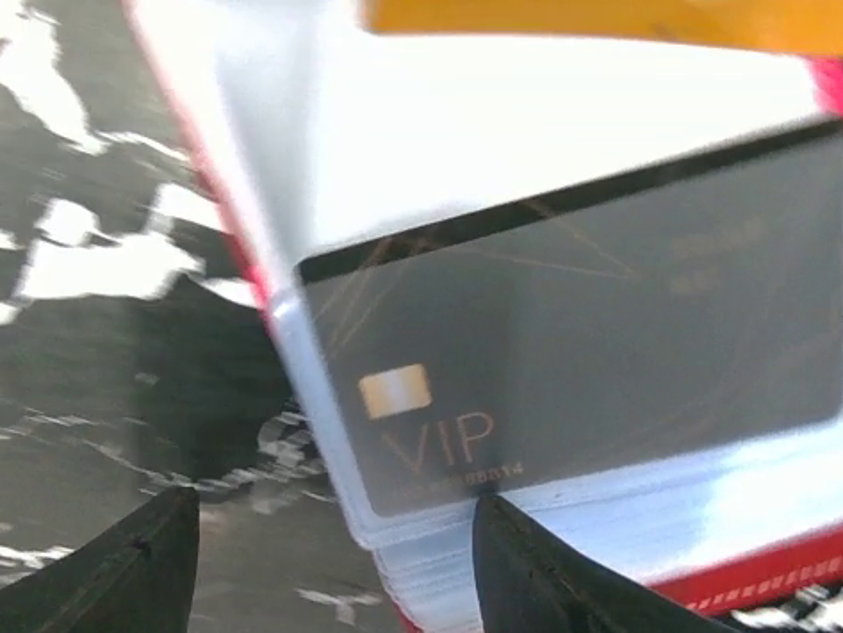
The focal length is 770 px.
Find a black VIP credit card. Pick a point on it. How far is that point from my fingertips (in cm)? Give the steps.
Where the fingertips would meet: pixel (330, 507), depth: about 14.9 cm
Black VIP credit card: pixel (590, 328), depth: about 13.0 cm
Ahead = object depth - fingertip depth = 13.0 - 14.9 = -1.9 cm
Right of the fingertips: about 4.4 cm
Down from the fingertips: about -3.2 cm
Total distance = sqrt(ahead^2 + right^2 + down^2) = sqrt((-1.9)^2 + 4.4^2 + (-3.2)^2) = 5.8 cm
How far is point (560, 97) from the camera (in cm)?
11.9
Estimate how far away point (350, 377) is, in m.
0.134
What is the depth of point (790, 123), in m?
0.121
